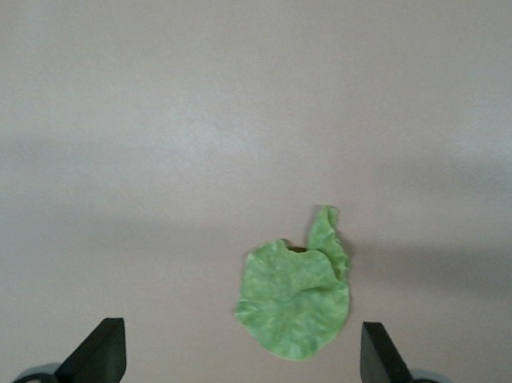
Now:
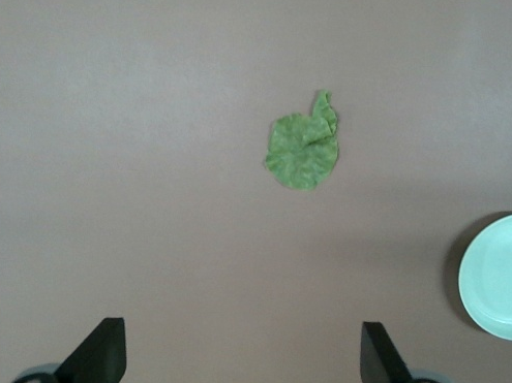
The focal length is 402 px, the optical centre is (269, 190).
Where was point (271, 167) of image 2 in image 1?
[245, 320]
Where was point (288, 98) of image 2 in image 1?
[270, 217]
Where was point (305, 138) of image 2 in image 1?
[295, 285]
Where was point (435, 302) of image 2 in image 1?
out of view
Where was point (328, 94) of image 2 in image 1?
[333, 214]
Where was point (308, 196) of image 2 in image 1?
[301, 367]
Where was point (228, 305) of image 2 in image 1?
out of view
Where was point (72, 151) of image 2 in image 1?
out of view
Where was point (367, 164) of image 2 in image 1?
[397, 325]
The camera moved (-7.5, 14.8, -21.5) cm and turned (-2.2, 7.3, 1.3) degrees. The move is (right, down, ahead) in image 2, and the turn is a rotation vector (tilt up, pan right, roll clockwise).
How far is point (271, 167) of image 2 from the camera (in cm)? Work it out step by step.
Same point in image 1: (245, 320)
Lens distortion: small
With the camera's turn undone = (245, 320) rotated by (2.2, -7.3, -1.3) degrees = (196, 306)
Disparity in y = 306 - 167 = 139 px
Pixels from centre = 306 - 190 = 116 px
Depth = (focal length * move down - pixels from centre * move ahead) / disparity = (402 * 14.8 - 116 * (-21.5)) / 139 = (5949.6 - (-2494)) / 139 = 8443.6 / 139 = 60.7 cm
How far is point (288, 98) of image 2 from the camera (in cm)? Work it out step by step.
Same point in image 1: (270, 217)
Lens distortion: small
With the camera's turn undone = (270, 217) rotated by (2.2, -7.3, -1.3) degrees = (219, 202)
Disparity in y = 202 - 98 = 104 px
Pixels from centre = 202 - 190 = 12 px
Depth = (focal length * move down - pixels from centre * move ahead) / disparity = (402 * 14.8 - 12 * (-21.5)) / 104 = (5949.6 - (-258)) / 104 = 6207.6 / 104 = 59.7 cm
